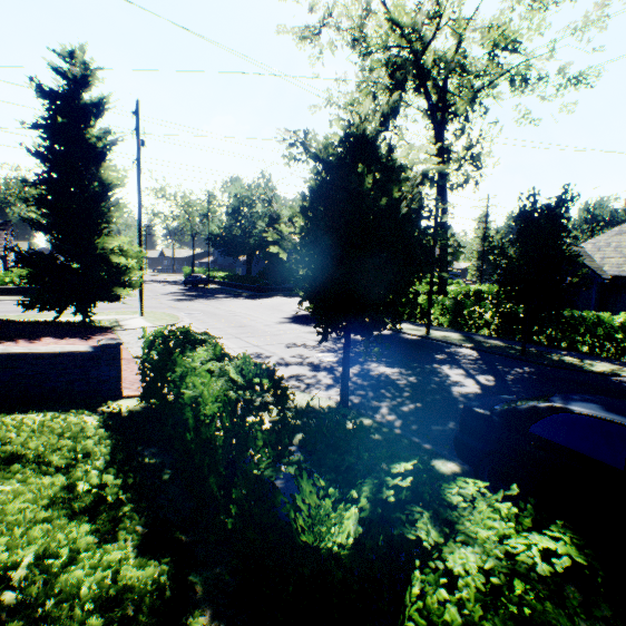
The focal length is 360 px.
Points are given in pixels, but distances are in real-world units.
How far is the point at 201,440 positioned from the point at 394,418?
4.78 metres

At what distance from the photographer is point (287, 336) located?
16.6m

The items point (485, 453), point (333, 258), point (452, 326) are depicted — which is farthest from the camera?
point (452, 326)

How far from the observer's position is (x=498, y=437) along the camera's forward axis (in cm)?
491

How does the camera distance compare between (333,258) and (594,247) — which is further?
(594,247)

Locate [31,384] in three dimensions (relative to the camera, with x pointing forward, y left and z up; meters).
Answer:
(7.37, 5.63, -1.43)

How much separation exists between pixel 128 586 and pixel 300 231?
18.9ft

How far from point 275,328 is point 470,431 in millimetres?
14232

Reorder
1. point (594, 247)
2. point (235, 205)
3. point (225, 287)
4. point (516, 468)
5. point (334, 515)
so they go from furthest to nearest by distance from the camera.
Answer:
point (225, 287), point (235, 205), point (594, 247), point (516, 468), point (334, 515)

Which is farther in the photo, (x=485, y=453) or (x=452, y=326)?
(x=452, y=326)

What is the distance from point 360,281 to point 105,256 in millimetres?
15077

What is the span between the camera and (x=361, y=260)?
6.44 meters

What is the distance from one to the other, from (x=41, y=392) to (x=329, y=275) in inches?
249

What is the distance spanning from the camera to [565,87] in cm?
1792

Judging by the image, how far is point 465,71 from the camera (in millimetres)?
18201

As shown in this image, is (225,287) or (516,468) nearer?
(516,468)

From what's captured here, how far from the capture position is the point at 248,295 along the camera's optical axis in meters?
37.4

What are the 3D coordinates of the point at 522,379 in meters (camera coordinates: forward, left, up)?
(11.10, -6.66, -2.09)

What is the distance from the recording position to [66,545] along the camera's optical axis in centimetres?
325

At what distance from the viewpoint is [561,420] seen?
4434 millimetres

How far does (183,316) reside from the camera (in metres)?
21.7

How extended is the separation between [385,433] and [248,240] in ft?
134

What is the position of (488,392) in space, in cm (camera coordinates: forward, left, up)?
(976, -487, -221)
